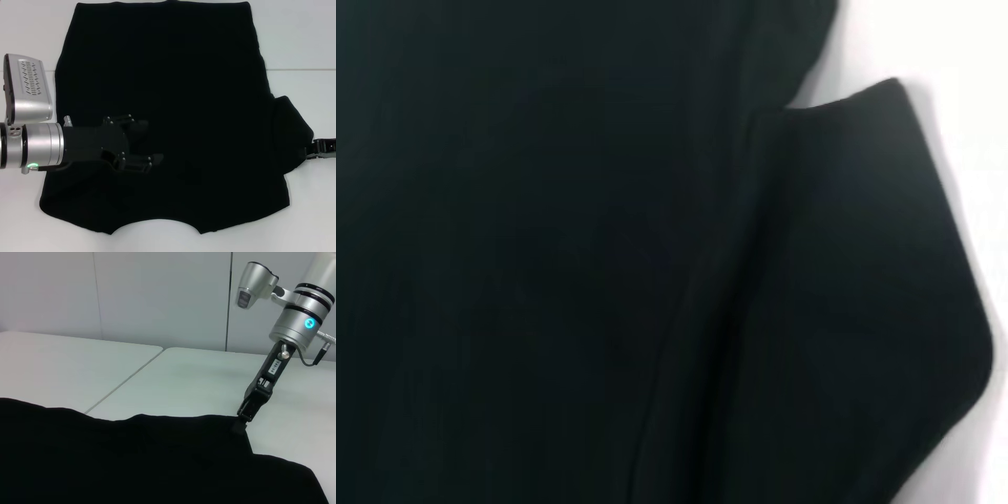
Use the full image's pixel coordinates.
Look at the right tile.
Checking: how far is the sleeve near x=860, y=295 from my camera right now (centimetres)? I'd estimate 22.4 centimetres.
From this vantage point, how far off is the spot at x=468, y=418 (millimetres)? I'd say 273 millimetres.
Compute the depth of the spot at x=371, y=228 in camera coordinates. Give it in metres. The camera is 0.343 metres from the spot at x=371, y=228.
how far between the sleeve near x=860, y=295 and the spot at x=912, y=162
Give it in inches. roughly 2.1 inches
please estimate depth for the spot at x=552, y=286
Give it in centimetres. About 27.9 centimetres.
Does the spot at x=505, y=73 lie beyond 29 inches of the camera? No
